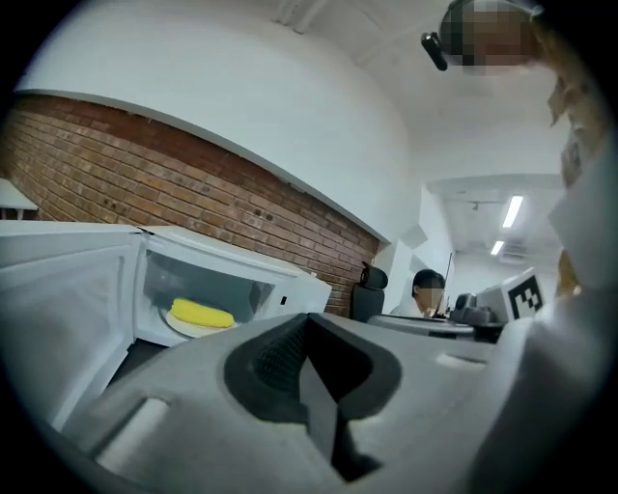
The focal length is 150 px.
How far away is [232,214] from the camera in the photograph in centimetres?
68.7

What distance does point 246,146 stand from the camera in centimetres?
55.9

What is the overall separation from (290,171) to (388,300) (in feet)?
4.485

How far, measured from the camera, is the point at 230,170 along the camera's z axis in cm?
64.9

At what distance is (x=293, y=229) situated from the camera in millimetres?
879

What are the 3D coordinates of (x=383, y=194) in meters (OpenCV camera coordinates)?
(0.640, -0.438, 1.132)

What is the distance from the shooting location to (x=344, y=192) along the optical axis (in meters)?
0.895

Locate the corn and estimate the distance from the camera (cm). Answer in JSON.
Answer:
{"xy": [202, 313], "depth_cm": 28.8}

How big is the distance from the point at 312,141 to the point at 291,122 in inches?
6.30

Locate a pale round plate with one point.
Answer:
(181, 329)

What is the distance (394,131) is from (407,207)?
2.848 ft

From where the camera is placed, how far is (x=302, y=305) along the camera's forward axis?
1.134 feet

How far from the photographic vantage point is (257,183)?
2.406ft

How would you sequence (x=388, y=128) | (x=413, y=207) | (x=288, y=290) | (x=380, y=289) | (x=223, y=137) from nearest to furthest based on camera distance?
(x=288, y=290) < (x=223, y=137) < (x=380, y=289) < (x=388, y=128) < (x=413, y=207)

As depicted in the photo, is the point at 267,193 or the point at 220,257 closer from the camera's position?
the point at 220,257

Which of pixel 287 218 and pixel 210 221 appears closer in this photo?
pixel 210 221

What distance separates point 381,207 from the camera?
3.712 feet

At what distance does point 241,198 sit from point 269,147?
0.294 m

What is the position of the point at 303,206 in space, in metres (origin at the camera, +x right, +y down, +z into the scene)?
(-0.034, -0.242, 0.898)
